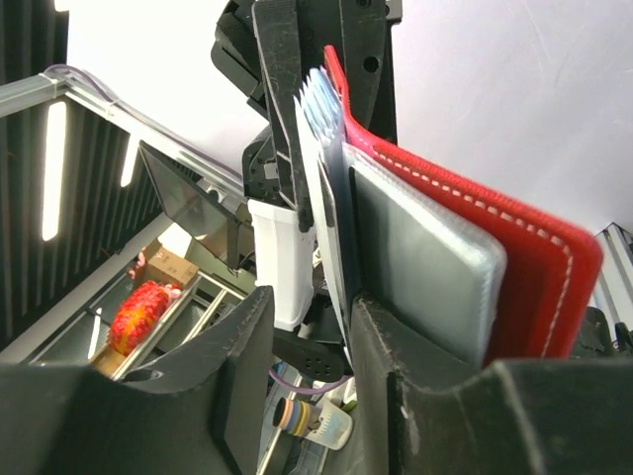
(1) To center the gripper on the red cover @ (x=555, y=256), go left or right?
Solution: right
